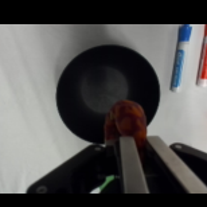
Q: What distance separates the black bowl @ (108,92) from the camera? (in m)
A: ~0.329 m
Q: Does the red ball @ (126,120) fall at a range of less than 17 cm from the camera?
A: yes
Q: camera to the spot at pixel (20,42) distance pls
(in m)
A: ~0.293 m
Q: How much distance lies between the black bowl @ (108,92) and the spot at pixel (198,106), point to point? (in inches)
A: ~7.7 in
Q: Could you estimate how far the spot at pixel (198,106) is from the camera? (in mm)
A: ~358 mm
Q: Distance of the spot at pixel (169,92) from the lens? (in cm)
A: ~34.3 cm
